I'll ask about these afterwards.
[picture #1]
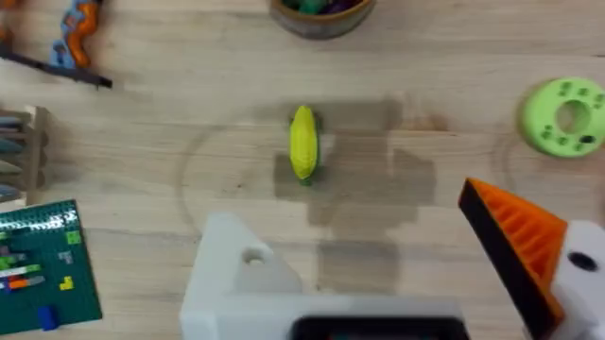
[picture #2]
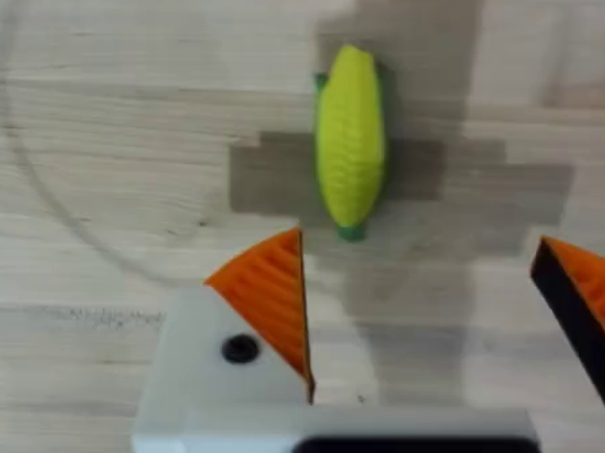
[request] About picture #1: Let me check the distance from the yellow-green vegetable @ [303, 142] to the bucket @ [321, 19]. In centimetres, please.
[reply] 13.1 cm.
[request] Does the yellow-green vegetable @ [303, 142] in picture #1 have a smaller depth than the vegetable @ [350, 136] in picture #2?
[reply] No.
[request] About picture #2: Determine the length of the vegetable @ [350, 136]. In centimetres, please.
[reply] 9.5 cm.
